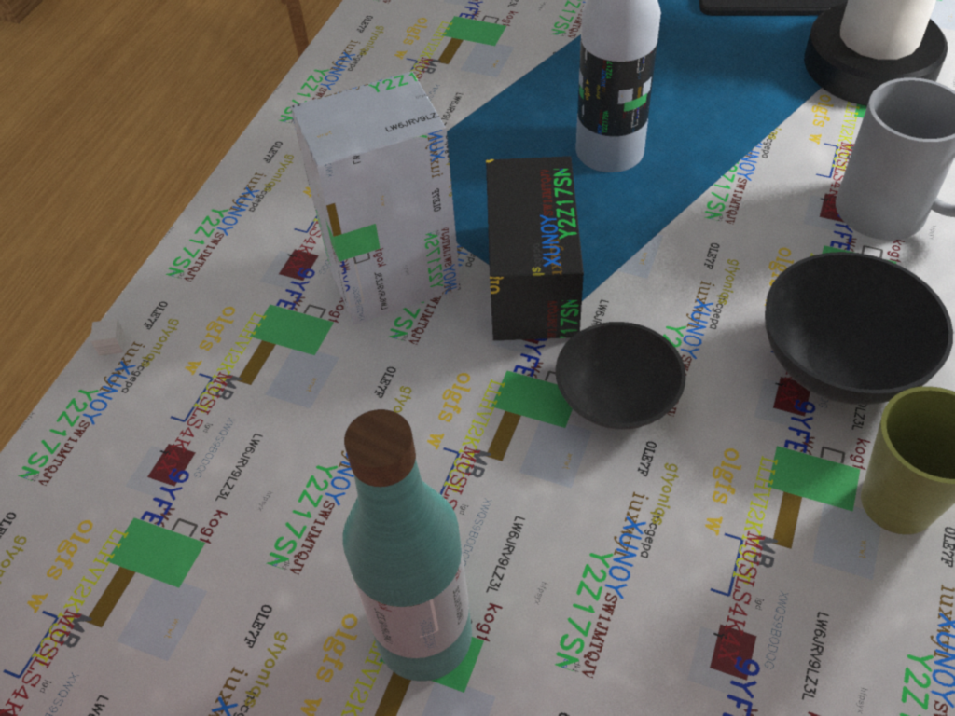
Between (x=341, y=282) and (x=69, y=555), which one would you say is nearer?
(x=69, y=555)

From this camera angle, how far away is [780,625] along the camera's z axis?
2.012ft

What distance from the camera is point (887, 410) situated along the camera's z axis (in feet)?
1.97

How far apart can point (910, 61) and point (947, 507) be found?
452mm

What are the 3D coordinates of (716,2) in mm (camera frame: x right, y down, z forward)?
(237, -353, 983)

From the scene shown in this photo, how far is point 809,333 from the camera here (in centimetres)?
74.0

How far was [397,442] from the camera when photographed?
433 millimetres

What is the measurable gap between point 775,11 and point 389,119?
50.4 cm

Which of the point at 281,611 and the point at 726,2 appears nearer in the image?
the point at 281,611

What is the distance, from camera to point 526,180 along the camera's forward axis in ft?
2.46

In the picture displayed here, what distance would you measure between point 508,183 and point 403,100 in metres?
0.11

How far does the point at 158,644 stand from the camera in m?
0.62

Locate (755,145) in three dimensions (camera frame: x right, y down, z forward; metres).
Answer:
(0.244, -0.186, 0.870)

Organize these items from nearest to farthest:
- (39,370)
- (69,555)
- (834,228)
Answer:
(69,555) → (834,228) → (39,370)

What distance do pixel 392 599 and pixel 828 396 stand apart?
1.127 ft

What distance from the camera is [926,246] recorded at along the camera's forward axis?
0.79m

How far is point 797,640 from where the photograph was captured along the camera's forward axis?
607mm
